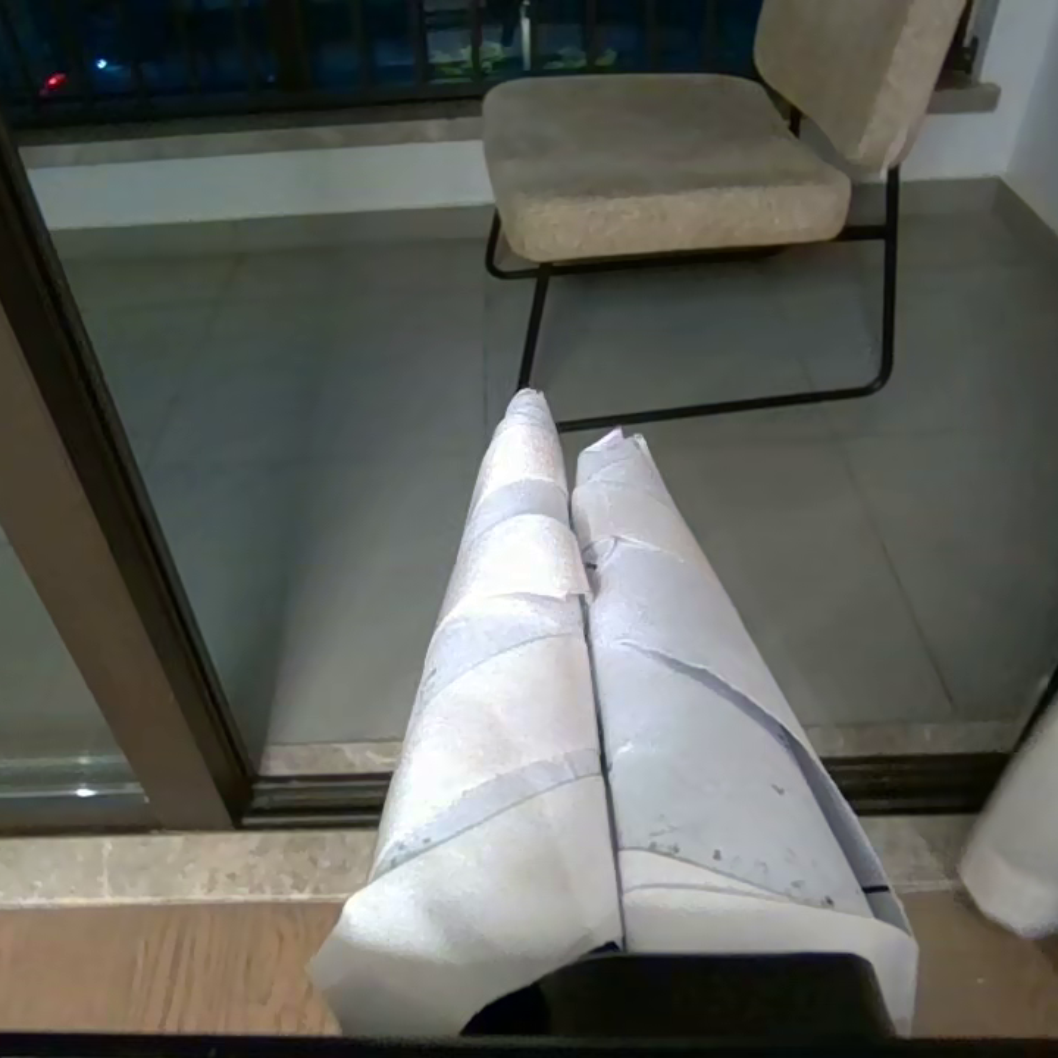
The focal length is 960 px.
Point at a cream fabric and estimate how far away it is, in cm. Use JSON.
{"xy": [650, 163], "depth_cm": 152.0}
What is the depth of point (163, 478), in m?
1.64
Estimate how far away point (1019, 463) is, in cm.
155.7
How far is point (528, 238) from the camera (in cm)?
144.4
